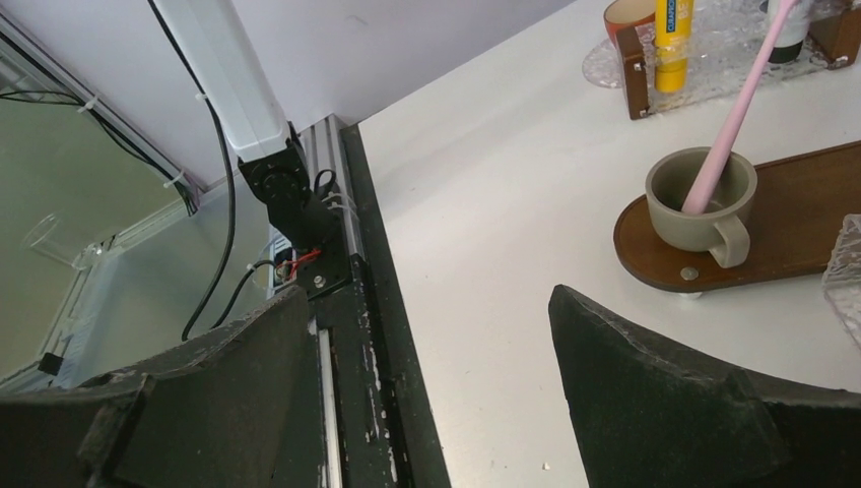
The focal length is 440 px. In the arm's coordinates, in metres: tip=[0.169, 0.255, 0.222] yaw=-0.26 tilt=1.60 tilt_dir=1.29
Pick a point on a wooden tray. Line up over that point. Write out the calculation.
Wooden tray: at (808, 190)
Spot straight below the gripper: (567, 458)
Gap right in the image ~ 0.212 m
Gap up in the image ~ 0.149 m
Image right, in the arm's axes = (cos(yaw), sin(yaw)) = (cos(-0.26), sin(-0.26)) = (0.966, -0.257)
Image up, in the arm's axes = (-sin(yaw), cos(yaw)) = (0.257, 0.966)
Move = gap right * image right + gap up * image up = 0.212 * (0.966, -0.257) + 0.149 * (0.257, 0.966) = (0.243, 0.089) m
Target = tip + move = (0.169, 0.255) + (0.243, 0.089) = (0.412, 0.344) m
Length of the move = sqrt(0.243**2 + 0.089**2) = 0.259 m
Lined up to begin with (within 0.02 m)? 0.259 >= 0.02, so no
